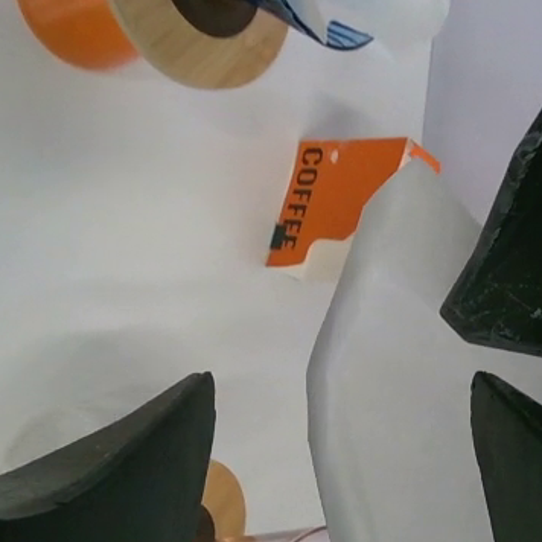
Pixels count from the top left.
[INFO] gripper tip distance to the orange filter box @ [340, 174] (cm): 39.6
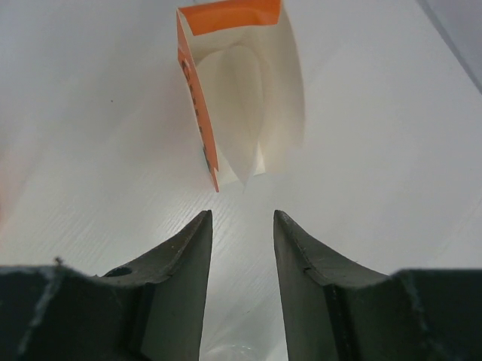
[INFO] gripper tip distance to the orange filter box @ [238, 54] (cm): 18.5
